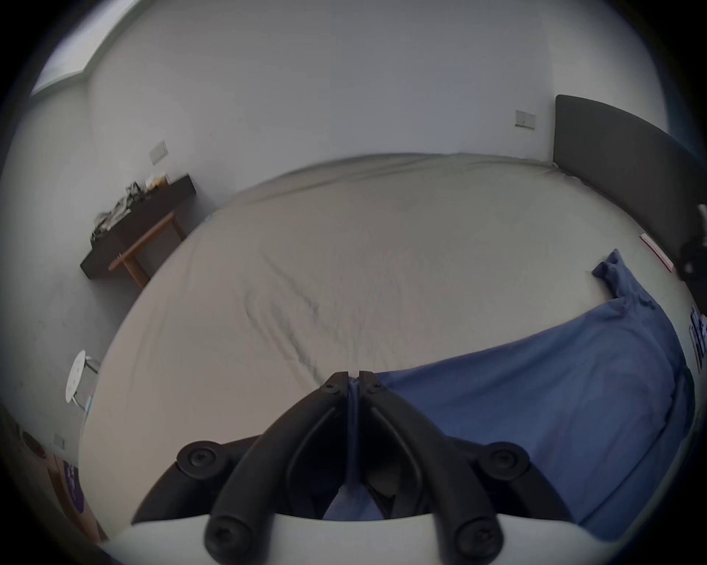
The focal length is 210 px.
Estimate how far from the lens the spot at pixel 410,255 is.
approx. 341 mm
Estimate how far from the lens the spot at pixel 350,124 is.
approx. 819 mm
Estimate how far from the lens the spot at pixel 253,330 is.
approx. 280 mm
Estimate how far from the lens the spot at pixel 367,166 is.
approx. 789 mm
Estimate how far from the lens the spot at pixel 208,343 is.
approx. 273 mm
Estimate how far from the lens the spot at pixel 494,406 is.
approx. 143 mm
